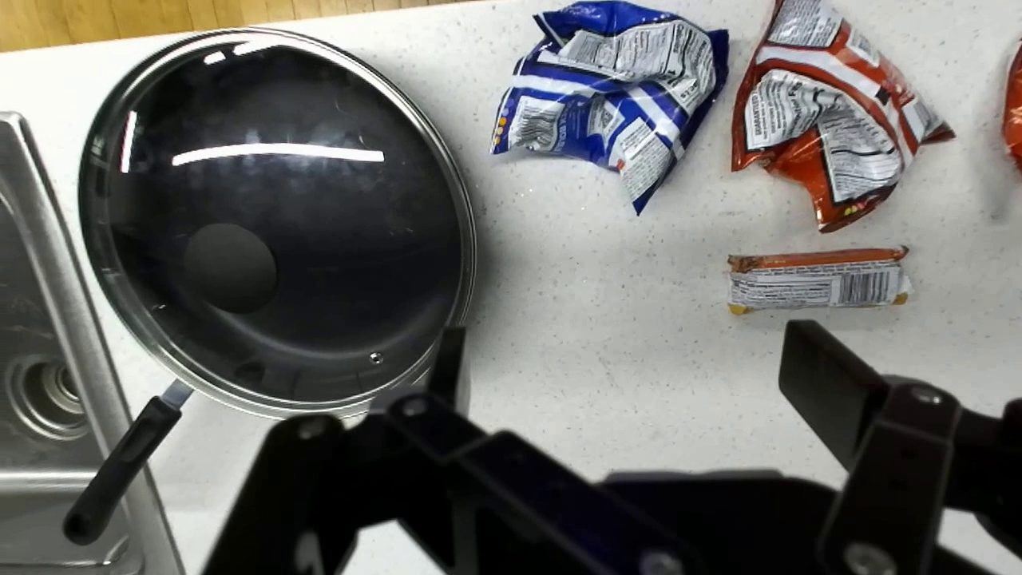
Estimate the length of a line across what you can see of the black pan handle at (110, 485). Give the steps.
True span: about 15.6 cm
Edge pixels: (71, 541), (183, 382)
Apparent span = sqrt((183 - 71)^2 + (541 - 382)^2) = 194 px
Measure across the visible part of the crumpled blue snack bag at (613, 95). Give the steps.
True span: about 12.6 cm
Edge pixels: (519, 59), (697, 128)
Apparent span = sqrt((697 - 519)^2 + (128 - 59)^2) = 191 px
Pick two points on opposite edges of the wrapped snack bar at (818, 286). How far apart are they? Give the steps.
True span: about 4.1 cm
Edge pixels: (817, 252), (820, 307)
Apparent span = sqrt((820 - 817)^2 + (307 - 252)^2) = 55 px
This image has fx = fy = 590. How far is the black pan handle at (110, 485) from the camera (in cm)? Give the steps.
Distance from the camera = focal length * true span / apparent span = 590 * 15.6 / 194 = 47.4 cm
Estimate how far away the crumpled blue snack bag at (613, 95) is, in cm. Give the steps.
Distance from the camera = focal length * true span / apparent span = 590 * 12.6 / 191 = 38.9 cm
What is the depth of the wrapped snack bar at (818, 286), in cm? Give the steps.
Distance from the camera = focal length * true span / apparent span = 590 * 4.1 / 55 = 44.0 cm
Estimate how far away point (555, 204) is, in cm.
44.2
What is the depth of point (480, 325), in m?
0.479
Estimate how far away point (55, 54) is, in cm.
44.3
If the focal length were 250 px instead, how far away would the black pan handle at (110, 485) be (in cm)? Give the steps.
Distance from the camera = focal length * true span / apparent span = 250 * 15.6 / 194 = 20.1 cm
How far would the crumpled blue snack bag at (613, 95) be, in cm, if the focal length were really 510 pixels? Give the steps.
Distance from the camera = focal length * true span / apparent span = 510 * 12.6 / 191 = 33.6 cm
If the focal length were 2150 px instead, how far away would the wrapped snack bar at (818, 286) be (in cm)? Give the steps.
Distance from the camera = focal length * true span / apparent span = 2150 * 4.1 / 55 = 160.3 cm
